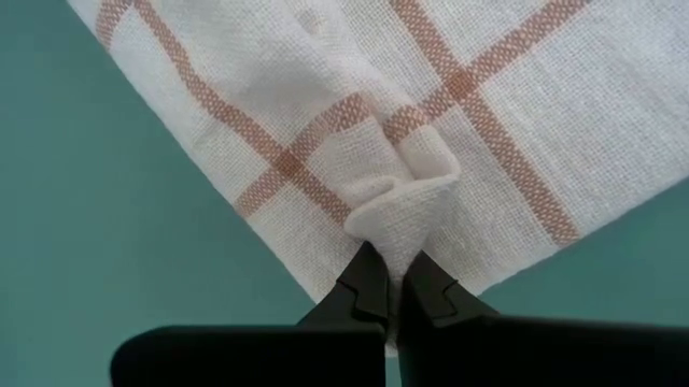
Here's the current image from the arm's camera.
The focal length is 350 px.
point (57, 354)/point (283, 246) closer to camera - Point (283, 246).
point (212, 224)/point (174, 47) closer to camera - Point (174, 47).
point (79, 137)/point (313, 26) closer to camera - Point (313, 26).
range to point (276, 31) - 10.5 centimetres.
